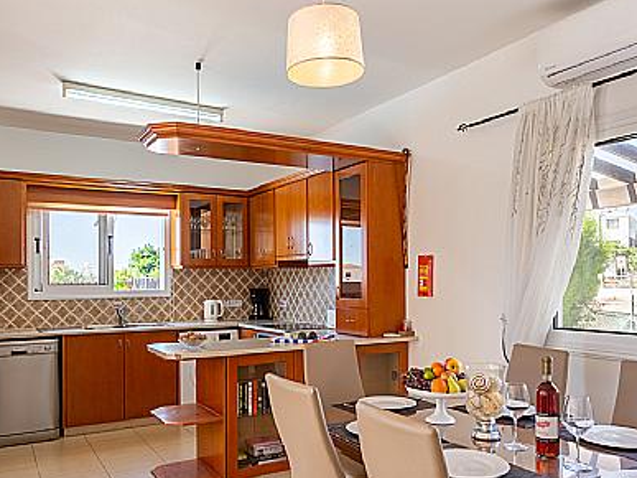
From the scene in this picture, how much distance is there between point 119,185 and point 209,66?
2025 millimetres

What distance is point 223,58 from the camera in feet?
12.9

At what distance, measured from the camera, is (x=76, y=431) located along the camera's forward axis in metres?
4.91

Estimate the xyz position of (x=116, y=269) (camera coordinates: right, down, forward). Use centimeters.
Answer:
(-205, 32, 582)

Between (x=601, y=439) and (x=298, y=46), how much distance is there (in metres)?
1.84

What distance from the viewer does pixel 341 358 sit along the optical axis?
3064 mm

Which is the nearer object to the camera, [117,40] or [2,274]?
[117,40]

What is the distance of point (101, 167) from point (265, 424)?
10.4 ft

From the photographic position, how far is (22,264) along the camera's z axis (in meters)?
5.07

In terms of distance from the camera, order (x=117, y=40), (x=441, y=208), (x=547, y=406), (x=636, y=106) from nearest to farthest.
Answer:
(x=547, y=406) < (x=636, y=106) < (x=117, y=40) < (x=441, y=208)

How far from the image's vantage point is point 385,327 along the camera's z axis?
4.46 meters

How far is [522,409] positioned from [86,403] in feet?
13.1

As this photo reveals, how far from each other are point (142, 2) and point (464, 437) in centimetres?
268

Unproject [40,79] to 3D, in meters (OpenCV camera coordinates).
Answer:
(-2.00, -1.13, 4.25)

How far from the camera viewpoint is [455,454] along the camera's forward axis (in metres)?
1.89

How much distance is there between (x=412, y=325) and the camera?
4.47 m

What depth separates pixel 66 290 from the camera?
5.49 meters

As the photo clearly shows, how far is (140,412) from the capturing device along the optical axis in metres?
5.22

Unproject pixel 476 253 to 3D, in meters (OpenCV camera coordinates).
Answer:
(1.07, 0.10, 3.91)

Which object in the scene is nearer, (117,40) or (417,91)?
(117,40)

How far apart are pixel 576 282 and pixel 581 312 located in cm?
18

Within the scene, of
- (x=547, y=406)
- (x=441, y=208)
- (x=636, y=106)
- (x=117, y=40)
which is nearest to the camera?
(x=547, y=406)

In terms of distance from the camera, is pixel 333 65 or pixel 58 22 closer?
pixel 333 65
